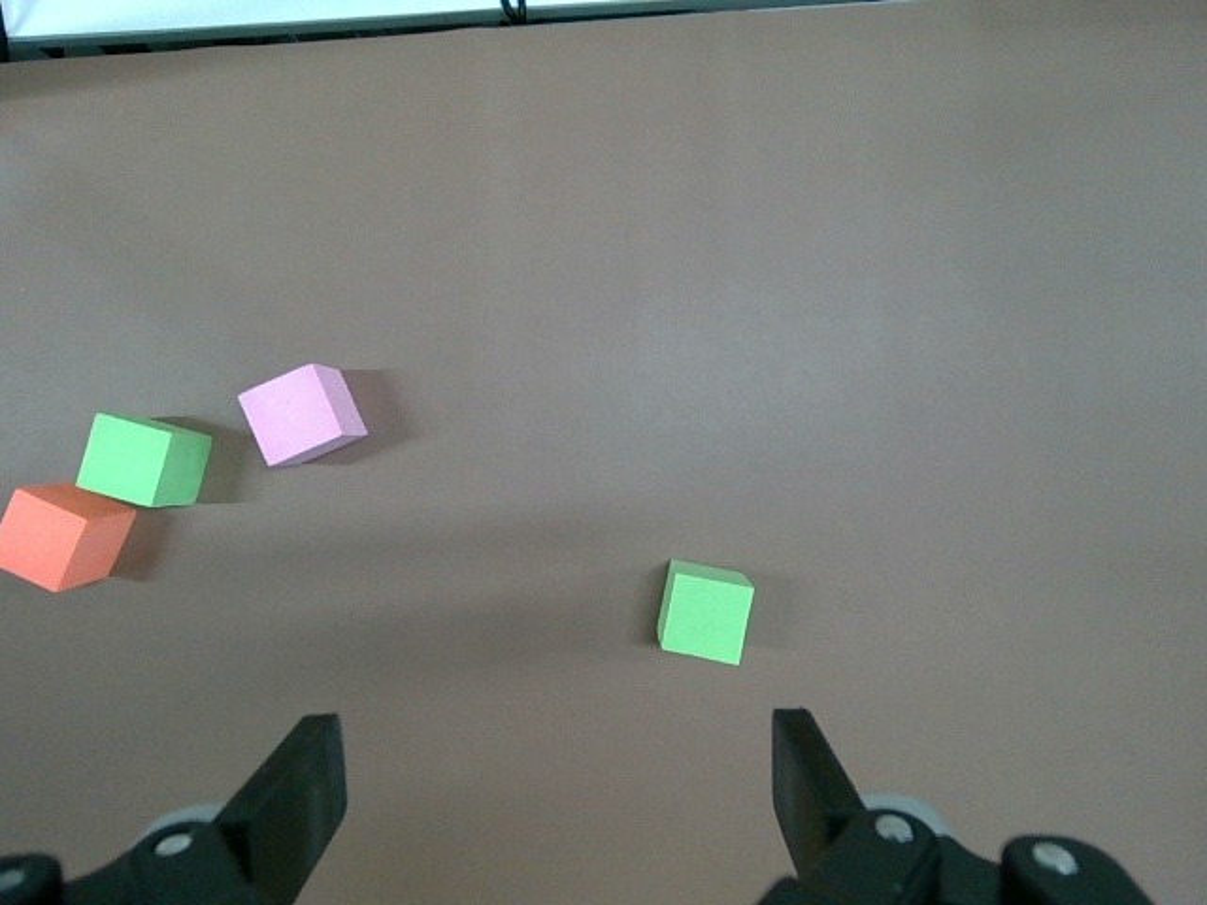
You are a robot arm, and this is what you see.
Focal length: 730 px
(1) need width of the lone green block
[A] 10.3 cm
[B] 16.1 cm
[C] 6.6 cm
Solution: [C] 6.6 cm
